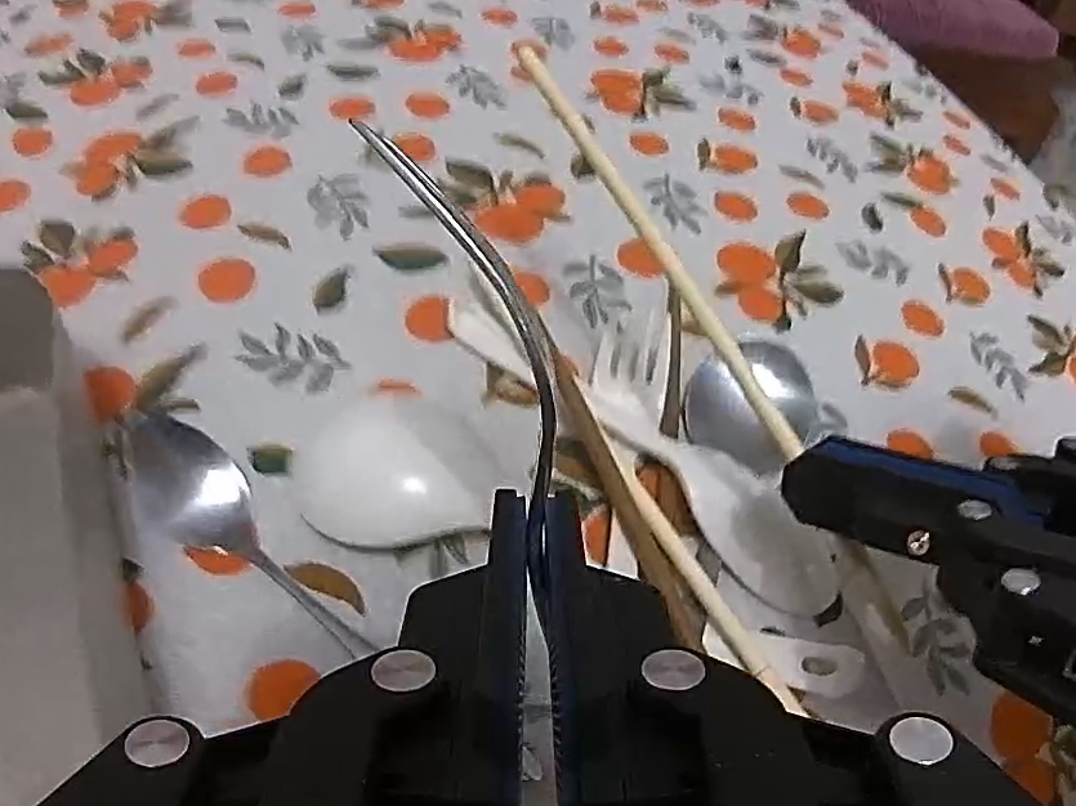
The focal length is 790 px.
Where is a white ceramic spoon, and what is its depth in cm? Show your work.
Location: (383, 471)
Opposite edges: (293, 490), (494, 450)
Size in pixels = sqrt((494 - 293)^2 + (490 - 450)^2) = 205 px
Real size ≈ 6.2 cm
Distance = focal length * real size / size in pixels = 790 * 6.2 / 205 = 23.9 cm
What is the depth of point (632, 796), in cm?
6.7
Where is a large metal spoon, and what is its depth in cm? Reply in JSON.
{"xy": [723, 416], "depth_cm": 24.2}
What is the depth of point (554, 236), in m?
0.309
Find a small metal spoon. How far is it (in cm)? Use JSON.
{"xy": [196, 484], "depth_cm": 21.1}
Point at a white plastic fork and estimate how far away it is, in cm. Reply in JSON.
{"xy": [634, 368], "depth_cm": 26.9}
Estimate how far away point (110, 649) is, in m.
0.144
